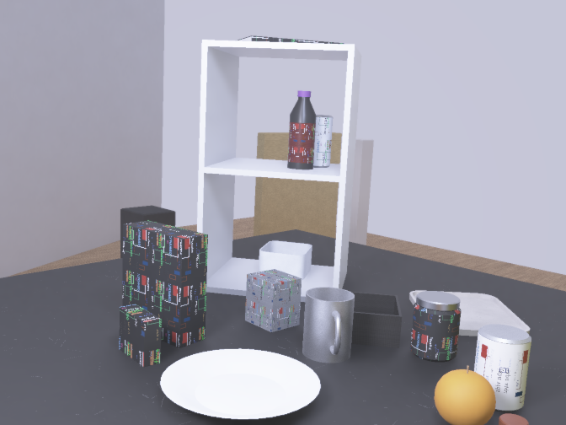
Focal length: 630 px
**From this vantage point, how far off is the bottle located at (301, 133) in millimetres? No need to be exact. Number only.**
1403

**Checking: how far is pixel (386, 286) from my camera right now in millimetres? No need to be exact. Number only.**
1535

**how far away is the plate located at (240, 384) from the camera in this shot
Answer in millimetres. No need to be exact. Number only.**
954

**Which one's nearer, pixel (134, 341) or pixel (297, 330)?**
pixel (134, 341)

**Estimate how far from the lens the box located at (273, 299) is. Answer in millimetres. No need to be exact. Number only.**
1174

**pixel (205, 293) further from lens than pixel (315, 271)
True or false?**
false

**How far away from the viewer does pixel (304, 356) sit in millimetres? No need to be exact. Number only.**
1083

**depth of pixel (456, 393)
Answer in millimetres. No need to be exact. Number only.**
839

